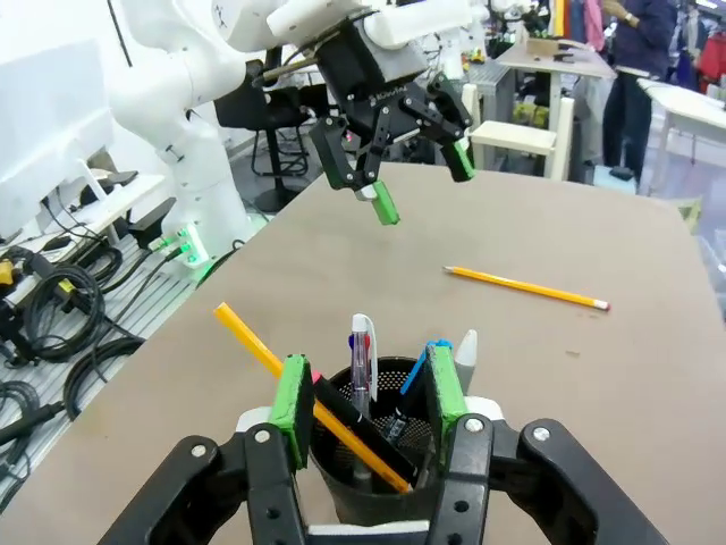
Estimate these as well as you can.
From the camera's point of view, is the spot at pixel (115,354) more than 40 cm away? Yes.
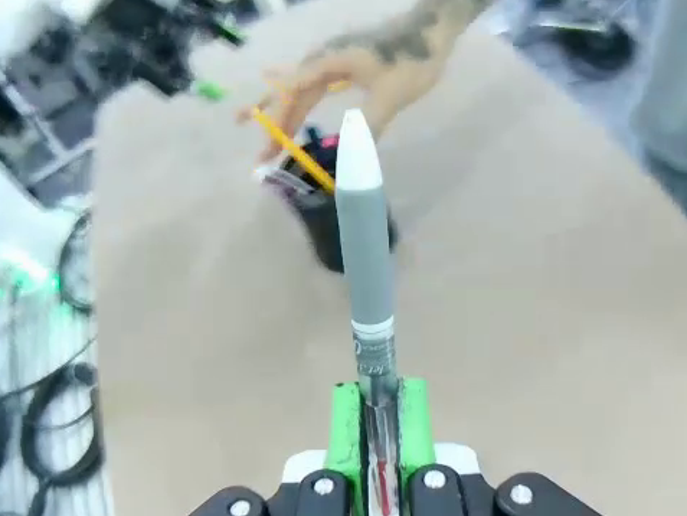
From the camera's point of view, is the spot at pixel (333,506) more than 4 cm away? Yes.
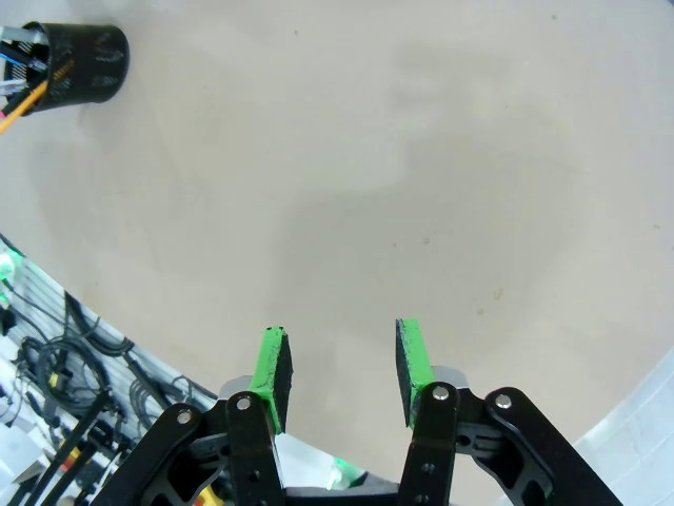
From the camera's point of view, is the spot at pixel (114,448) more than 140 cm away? No.
